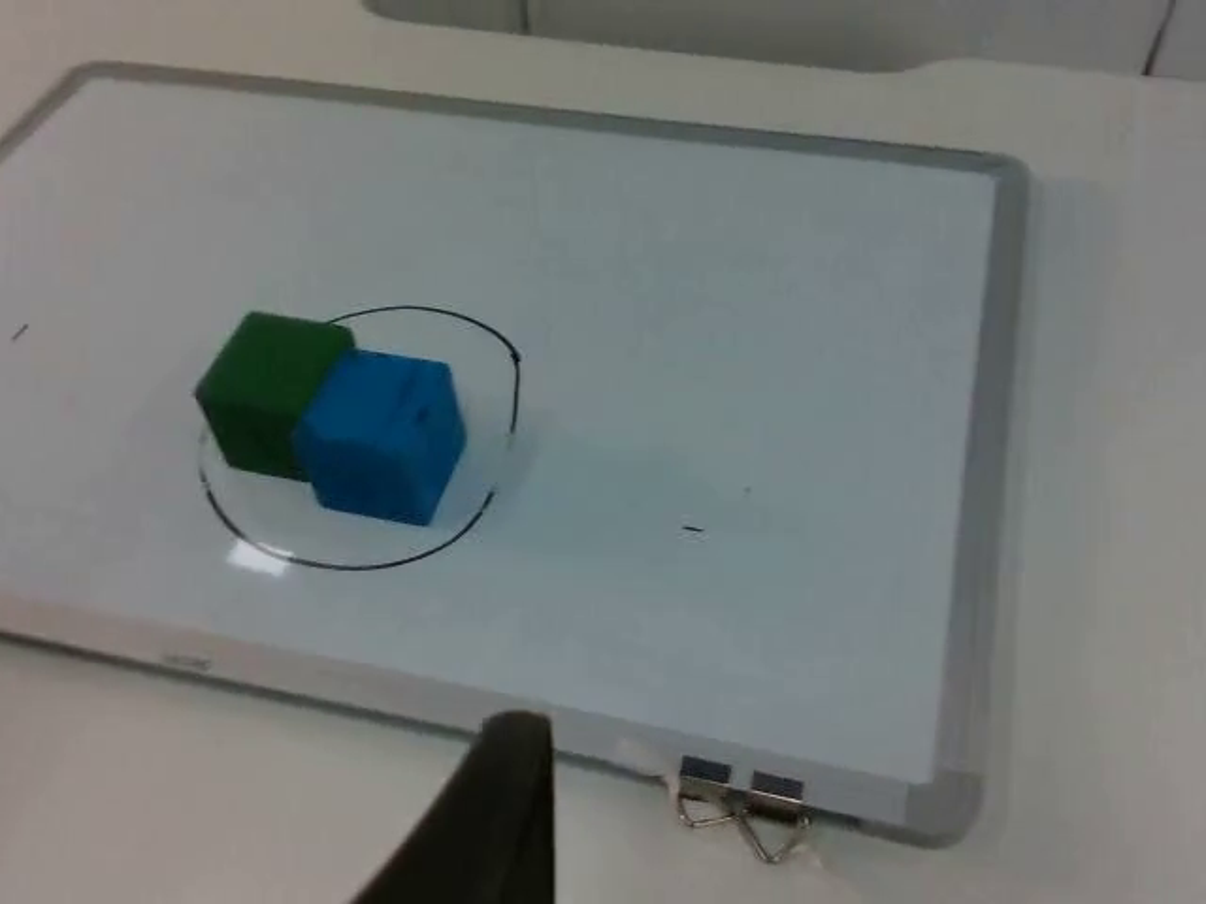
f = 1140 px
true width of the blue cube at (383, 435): 7.2 centimetres
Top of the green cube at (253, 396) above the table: 5.6 centimetres
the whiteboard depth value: 49.0 centimetres
